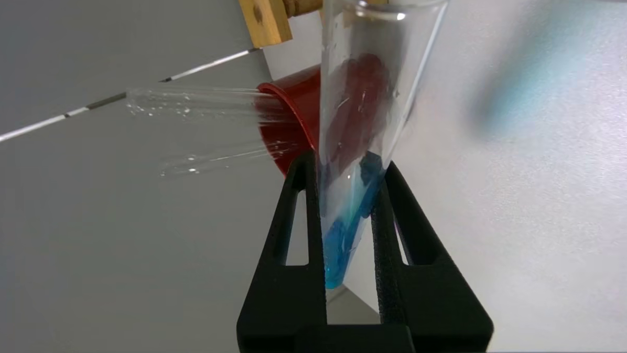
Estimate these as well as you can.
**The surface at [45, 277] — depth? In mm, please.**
Maybe 346 millimeters.

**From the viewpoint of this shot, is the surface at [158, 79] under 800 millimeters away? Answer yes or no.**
Yes.

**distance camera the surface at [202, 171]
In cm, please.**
Its depth is about 41.0 centimeters.

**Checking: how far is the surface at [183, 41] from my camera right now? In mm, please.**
I'd say 362 millimeters.

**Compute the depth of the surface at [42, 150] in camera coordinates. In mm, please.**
It's about 319 millimeters away.

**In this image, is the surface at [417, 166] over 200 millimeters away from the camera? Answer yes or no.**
Yes.

